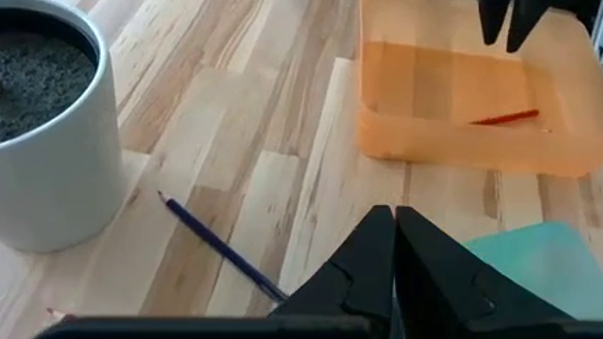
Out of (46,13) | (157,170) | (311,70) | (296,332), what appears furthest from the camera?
(311,70)

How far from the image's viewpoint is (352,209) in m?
0.387

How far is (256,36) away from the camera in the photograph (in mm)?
502

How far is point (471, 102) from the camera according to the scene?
471mm

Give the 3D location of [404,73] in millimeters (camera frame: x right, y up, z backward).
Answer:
(114, 107, -488)

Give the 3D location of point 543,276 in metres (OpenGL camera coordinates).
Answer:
(0.171, -0.077, -0.303)

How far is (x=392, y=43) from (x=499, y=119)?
15.0 centimetres

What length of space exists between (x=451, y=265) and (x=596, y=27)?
1.994 feet

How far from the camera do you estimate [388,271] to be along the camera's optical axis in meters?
0.072

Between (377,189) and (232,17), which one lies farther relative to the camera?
(232,17)

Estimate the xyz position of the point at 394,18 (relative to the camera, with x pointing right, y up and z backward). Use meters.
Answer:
(0.104, 0.169, -0.491)

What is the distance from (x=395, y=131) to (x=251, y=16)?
0.245 meters

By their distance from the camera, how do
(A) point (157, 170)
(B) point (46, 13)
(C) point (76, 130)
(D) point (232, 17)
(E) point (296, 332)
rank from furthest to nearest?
(D) point (232, 17) > (A) point (157, 170) > (B) point (46, 13) > (C) point (76, 130) > (E) point (296, 332)

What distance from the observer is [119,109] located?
431 mm

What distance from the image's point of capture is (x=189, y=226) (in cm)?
36.9

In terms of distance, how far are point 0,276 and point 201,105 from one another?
20.2cm

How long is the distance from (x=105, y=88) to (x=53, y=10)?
0.073m

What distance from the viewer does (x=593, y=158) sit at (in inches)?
15.31

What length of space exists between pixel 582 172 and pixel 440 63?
193 millimetres

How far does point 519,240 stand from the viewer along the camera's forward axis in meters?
0.314

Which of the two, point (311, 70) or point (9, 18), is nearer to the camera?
point (9, 18)

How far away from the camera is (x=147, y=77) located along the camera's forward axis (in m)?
0.456

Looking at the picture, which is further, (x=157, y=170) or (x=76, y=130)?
(x=157, y=170)
